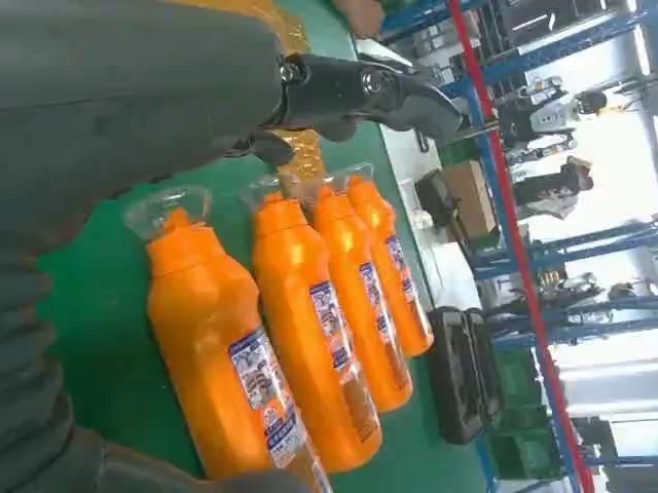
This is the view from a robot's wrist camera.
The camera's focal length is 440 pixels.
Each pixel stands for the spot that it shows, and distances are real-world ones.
As the crow flies, the point at (194,433) to the point at (256,459) is 0.044 meters.
As the crow flies, the point at (146,332) to the point at (189,452) is 0.091 meters.
As the crow flies, the point at (151,259) to the point at (158,371) is 0.079 meters.
The point at (151,259) lies at roughly 0.306 meters from the camera.
The depth of the point at (158,371) is 0.315 meters.
Seen from the camera, the point at (194,433) lies at a depth of 0.295 meters.
